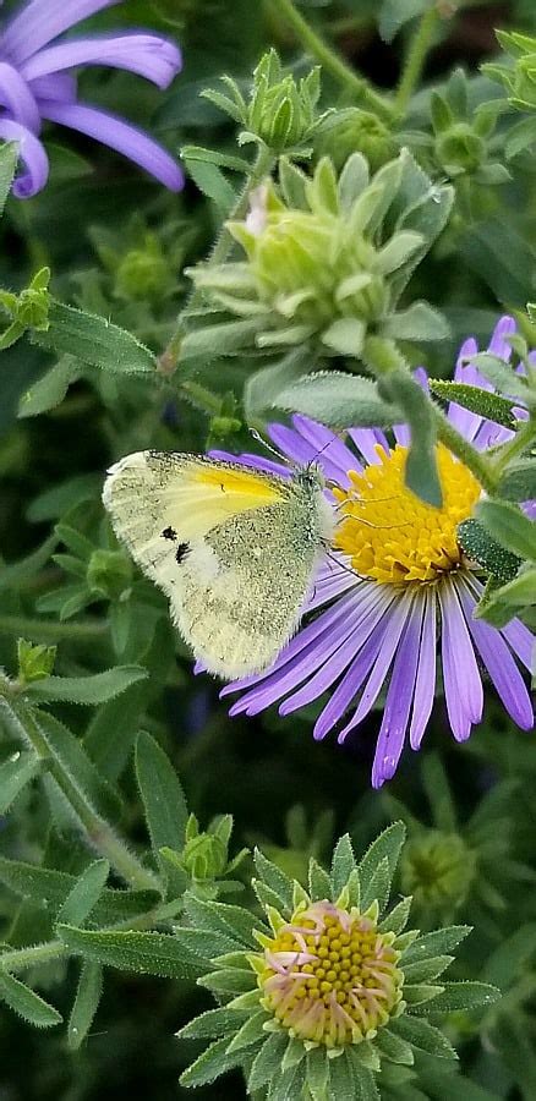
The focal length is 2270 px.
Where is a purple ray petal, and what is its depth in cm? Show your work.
Position in the image: (399, 699)
Endpoints: (379, 787), (419, 598)
Span in the image = √((419 - 379)² + (787 - 598)²) = 193 px
Actual span ≈ 1.2 cm
Depth = focal length · actual span / span in the image = 2270 · 1.2 / 193 = 14.1 cm
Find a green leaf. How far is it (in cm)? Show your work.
Position in the image: (160, 800)
Endpoints: (148, 734), (179, 892)
Span in the image = √((179 - 148)² + (892 - 734)²) = 161 px
Actual span ≈ 1.0 cm
Depth = focal length · actual span / span in the image = 2270 · 1.0 / 161 = 14.1 cm
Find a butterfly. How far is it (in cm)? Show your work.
Position in the image: (223, 549)
Endpoints: (137, 452), (294, 633)
Span in the image = √((294 - 137)² + (633 - 452)²) = 240 px
Actual span ≈ 1.5 cm
Depth = focal length · actual span / span in the image = 2270 · 1.5 / 240 = 14.2 cm
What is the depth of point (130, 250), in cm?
17.0
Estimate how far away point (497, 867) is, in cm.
16.4
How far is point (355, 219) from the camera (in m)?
0.112
